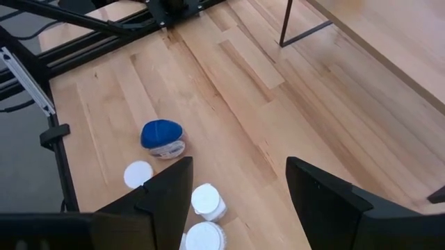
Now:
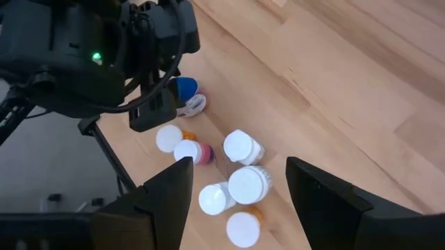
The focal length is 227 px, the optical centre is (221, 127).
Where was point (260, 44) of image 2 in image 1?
[245, 113]
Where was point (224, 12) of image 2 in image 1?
[222, 78]
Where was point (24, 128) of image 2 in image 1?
out of view
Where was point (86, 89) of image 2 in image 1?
moved
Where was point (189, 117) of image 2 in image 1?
[162, 160]
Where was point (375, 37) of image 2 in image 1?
[338, 137]
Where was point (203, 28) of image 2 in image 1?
[201, 85]
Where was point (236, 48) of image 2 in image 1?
[224, 110]
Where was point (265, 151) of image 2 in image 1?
[227, 212]
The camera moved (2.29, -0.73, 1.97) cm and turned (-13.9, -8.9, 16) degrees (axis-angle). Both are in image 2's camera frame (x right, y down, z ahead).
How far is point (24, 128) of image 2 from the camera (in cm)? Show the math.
Match in image 1: out of view, so can't triangulate
Depth ≈ 179.2 cm
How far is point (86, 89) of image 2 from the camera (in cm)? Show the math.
Match in image 1: it moved, so can't triangulate
Depth ≈ 16.1 cm
